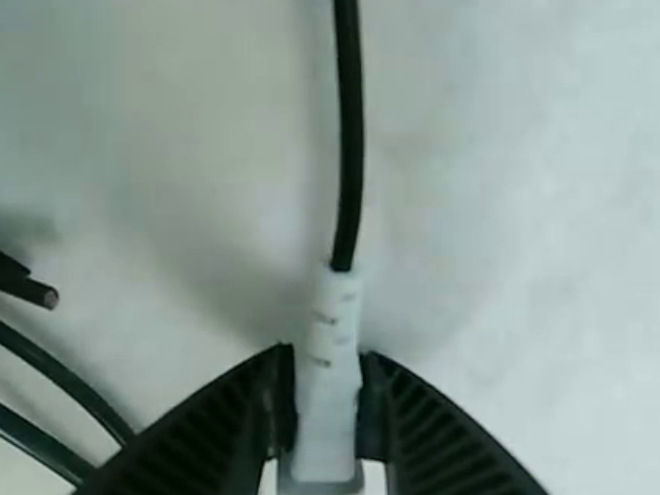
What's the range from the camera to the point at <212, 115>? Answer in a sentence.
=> The picture puts the point at <212, 115> at a depth of 10.8cm.
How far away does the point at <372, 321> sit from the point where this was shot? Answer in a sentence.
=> Looking through the camera, the point at <372, 321> is about 12.4cm away.
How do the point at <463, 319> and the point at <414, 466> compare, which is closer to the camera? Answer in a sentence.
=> Between the point at <463, 319> and the point at <414, 466>, the one closer to the camera is the point at <414, 466>.
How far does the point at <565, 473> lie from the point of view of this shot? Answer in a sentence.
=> From the viewpoint of this photo, the point at <565, 473> is 13.7cm away.
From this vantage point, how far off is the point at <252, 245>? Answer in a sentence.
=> The camera's distance to the point at <252, 245> comes out to 11.8cm.
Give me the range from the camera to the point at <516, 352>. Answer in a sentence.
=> Judging by eye, the point at <516, 352> is 12.4cm from the camera.
